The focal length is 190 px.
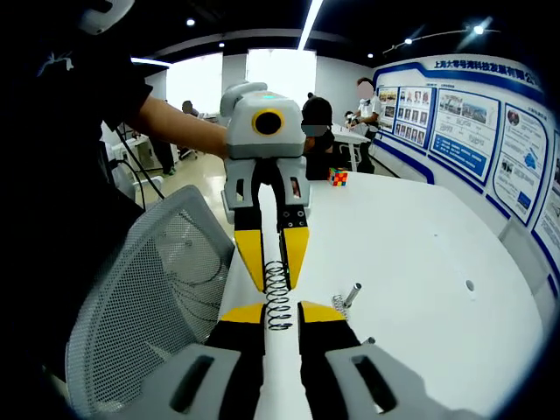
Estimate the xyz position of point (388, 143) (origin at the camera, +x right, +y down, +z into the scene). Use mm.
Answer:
(2206, -1524, 3197)

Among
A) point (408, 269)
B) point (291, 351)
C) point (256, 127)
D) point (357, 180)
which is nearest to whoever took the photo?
point (256, 127)

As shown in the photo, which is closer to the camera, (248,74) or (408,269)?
(408,269)

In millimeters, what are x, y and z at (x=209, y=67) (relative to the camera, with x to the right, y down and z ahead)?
(-1851, -3738, 3230)

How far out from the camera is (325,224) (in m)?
0.473

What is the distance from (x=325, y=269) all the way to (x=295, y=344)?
0.161m

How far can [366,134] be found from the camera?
2.202 m

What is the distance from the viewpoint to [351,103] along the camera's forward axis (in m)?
3.760

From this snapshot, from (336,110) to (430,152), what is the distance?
104.48 inches

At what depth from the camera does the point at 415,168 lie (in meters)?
2.471

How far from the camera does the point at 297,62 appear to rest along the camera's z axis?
3.258 metres

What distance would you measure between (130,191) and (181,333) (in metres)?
1.412

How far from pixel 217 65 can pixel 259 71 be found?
1.111 metres

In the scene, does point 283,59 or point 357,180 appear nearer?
point 357,180

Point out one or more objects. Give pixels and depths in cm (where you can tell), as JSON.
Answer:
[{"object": "spring", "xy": [277, 297]}, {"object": "pin", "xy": [350, 298], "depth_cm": 26.1}]

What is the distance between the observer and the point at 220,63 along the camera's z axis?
3.189 meters

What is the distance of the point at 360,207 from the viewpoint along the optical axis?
55.4cm

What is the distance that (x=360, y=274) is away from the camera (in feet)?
1.100
